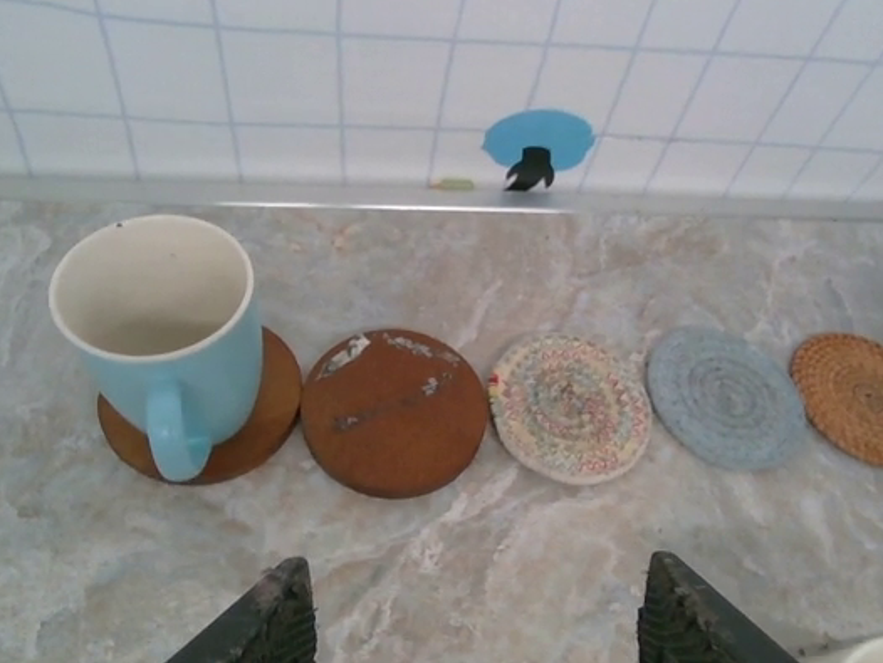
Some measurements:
From the camera's view, which way, right or left, would the gripper need to slide to meet the light blue cup?
[1] right
[2] left
2
If a right-to-left scan line sweeps across the photo, does it pass the gripper after or before the light blue cup?
[1] before
[2] after
1
